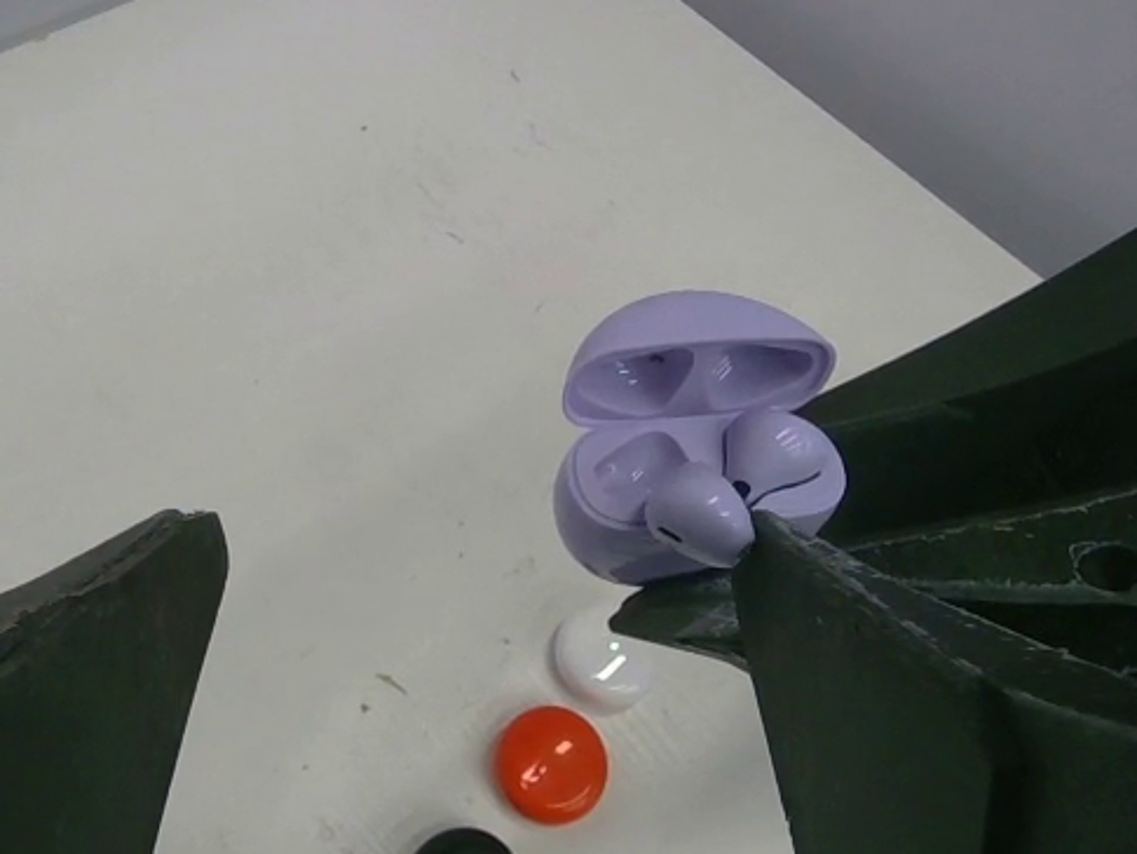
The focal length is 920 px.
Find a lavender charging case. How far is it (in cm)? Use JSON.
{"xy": [673, 362], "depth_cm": 15.1}
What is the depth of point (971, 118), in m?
0.615
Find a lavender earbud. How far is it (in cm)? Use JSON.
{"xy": [695, 512], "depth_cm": 13.9}
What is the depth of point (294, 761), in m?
0.395
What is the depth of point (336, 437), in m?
0.474
